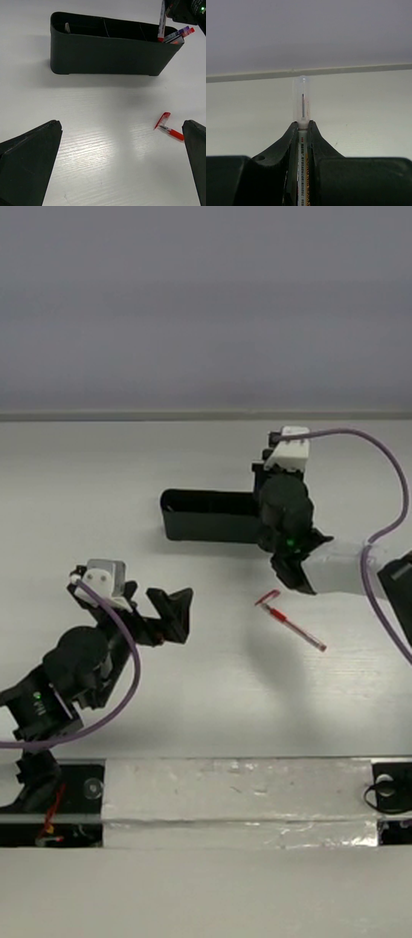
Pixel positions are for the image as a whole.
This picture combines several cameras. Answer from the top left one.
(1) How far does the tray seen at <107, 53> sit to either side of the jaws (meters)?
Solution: It comes to 0.032 m left.
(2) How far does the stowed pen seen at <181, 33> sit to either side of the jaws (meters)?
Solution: It comes to 0.108 m right.
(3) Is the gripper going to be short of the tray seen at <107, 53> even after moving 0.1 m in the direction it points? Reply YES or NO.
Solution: YES
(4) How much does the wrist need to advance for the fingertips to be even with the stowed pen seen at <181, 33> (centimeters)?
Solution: 26.9 cm along the approach axis.
